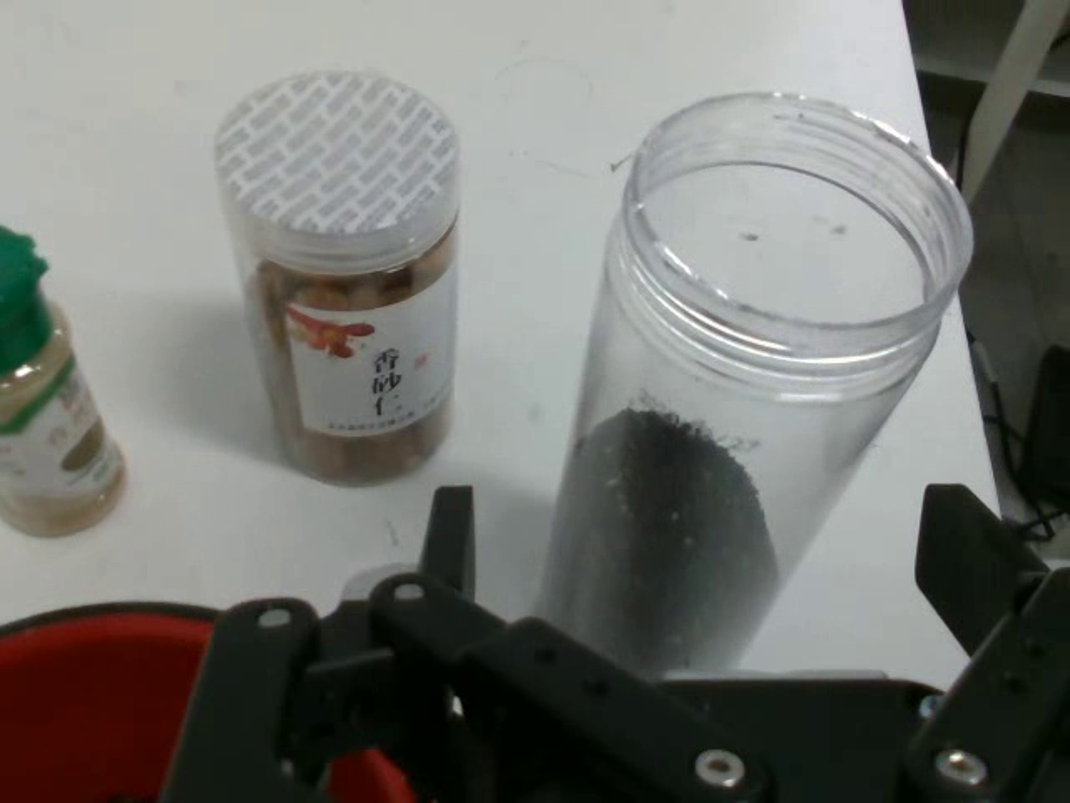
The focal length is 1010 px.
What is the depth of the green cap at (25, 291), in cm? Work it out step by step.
Actual span ≈ 3.3 cm
Endpoints: (25, 236), (25, 362)
Apparent span = 362 − 236 = 126 px
Depth = focal length × actual span / apparent span = 1010 × 3.3 / 126 = 26.5 cm
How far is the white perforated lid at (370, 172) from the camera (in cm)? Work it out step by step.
Actual span ≈ 6.1 cm
Endpoints: (216, 172), (457, 172)
Apparent span = 457 − 216 = 241 px
Depth = focal length × actual span / apparent span = 1010 × 6.1 / 241 = 25.6 cm
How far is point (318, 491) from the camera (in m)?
0.34
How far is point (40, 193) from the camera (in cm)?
41.2
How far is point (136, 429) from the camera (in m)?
0.35
